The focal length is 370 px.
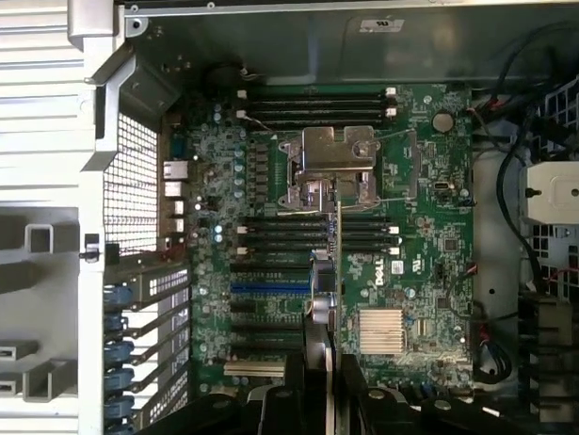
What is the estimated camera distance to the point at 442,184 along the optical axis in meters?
0.36

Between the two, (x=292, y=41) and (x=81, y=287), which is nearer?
(x=81, y=287)

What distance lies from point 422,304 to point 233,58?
11.62 inches

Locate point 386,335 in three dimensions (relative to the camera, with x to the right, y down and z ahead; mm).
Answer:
(95, 116, 361)

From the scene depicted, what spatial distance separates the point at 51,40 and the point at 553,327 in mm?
579

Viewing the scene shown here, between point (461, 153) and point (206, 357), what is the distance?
1.095 feet

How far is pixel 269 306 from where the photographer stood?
379 millimetres

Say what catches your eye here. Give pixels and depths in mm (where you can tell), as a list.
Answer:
- gpu (323, 285): 136 mm
- CPU socket (330, 167)

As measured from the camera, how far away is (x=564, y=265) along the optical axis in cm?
31.8

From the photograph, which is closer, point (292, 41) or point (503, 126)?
point (292, 41)

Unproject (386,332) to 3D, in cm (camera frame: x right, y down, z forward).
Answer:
(9.5, 11.3, 36.1)

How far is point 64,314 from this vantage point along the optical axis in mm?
406

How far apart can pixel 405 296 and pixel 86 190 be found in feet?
0.97

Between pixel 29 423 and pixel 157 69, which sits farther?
pixel 29 423

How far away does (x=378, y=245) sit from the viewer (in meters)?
0.37

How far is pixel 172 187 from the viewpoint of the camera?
1.174 ft

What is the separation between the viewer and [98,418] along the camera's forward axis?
0.23 meters

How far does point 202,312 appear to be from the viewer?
1.263 ft
